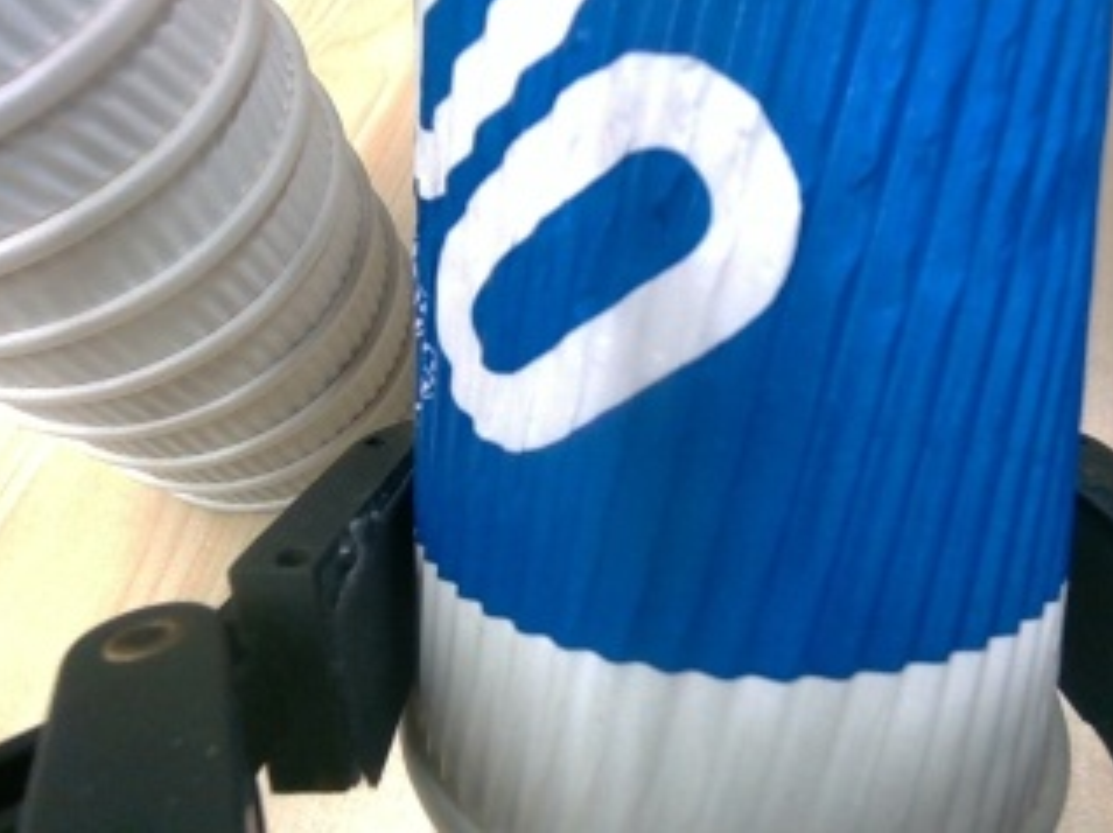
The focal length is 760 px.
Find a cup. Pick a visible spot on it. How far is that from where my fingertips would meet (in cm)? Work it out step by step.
Where the fingertips would meet: at (709, 463), depth: about 11.4 cm
Cup: at (761, 362), depth: about 4.9 cm
Ahead = object depth - fingertip depth = 4.9 - 11.4 = -6.5 cm
Right of the fingertips: about -0.2 cm
Down from the fingertips: about -1.1 cm
Straight-line distance = sqrt(ahead^2 + right^2 + down^2) = sqrt((-6.5)^2 + (-0.2)^2 + (-1.1)^2) = 6.6 cm
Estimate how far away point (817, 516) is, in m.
0.051
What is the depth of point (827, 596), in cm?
5.2
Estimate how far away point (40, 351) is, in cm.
10.3
